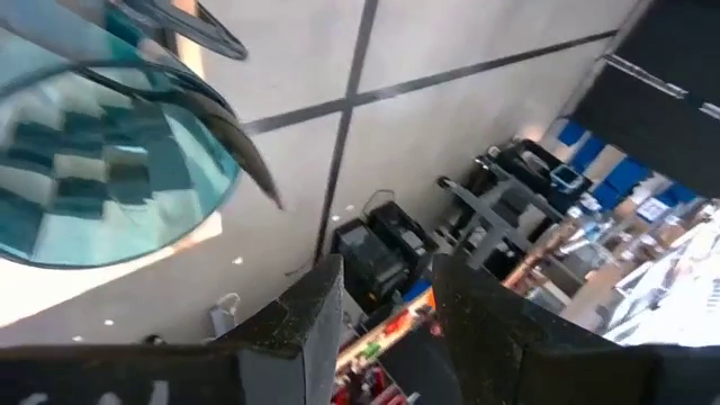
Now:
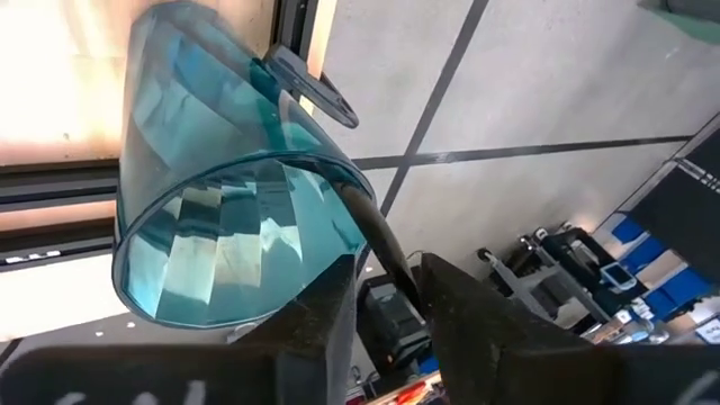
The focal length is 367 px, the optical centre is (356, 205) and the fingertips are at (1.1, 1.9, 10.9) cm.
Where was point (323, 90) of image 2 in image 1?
[199, 24]
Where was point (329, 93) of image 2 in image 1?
[207, 27]
